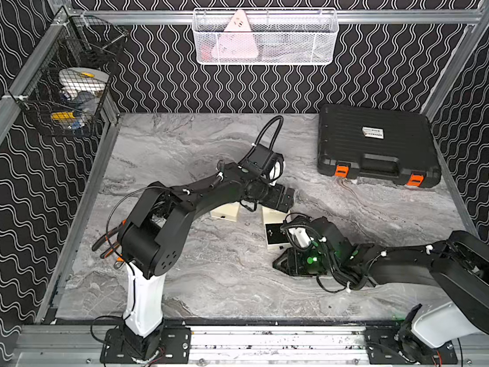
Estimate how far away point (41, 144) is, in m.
0.85
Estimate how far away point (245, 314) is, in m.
0.81
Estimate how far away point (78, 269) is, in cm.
87.3
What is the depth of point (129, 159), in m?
1.11
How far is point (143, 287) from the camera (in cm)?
55.8
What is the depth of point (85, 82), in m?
0.82
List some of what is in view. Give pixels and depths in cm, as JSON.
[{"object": "black wire corner basket", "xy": [64, 90], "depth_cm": 84.5}, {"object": "pink triangular card", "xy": [239, 42], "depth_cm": 87.8}, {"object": "black plastic tool case", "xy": [353, 142], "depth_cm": 106.5}]
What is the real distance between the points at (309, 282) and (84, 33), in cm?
97.4
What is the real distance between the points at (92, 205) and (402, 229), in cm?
93.4
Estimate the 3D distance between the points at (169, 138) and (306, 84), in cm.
52.4
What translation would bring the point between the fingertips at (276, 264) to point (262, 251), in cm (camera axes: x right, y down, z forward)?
-3.6, -2.3, 3.4
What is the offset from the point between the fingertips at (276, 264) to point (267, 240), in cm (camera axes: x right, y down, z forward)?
-2.3, -5.7, 2.9
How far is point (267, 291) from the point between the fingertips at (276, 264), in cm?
6.9
